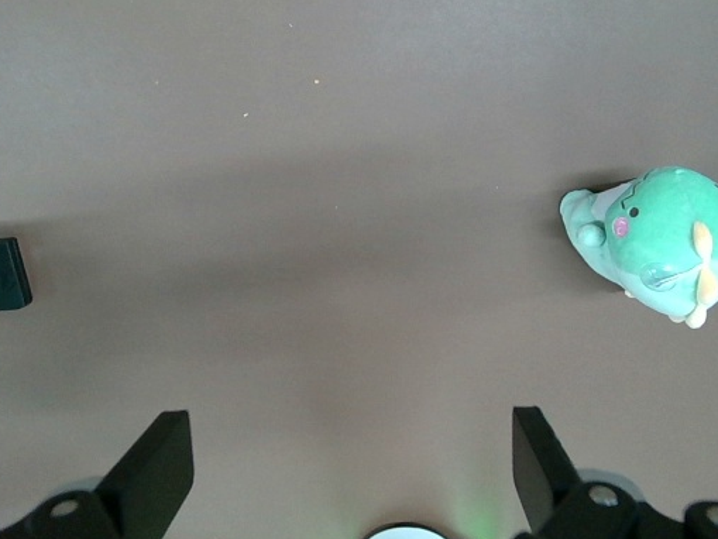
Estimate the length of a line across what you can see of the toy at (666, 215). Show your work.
Real span ≈ 11.0 cm
Endpoints: (616, 283), (698, 173)
Span in pixels = √((698 - 616)² + (283 - 173)²) = 137 px
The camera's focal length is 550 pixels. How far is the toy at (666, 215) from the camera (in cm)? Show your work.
Distance from the camera = focal length × real span / span in pixels = 550 × 11.0 / 137 = 44.2 cm
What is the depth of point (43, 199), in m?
0.606
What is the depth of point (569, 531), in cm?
9.5
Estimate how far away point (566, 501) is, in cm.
10.7
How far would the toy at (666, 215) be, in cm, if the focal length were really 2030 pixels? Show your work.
Distance from the camera = focal length × real span / span in pixels = 2030 × 11.0 / 137 = 163.0 cm
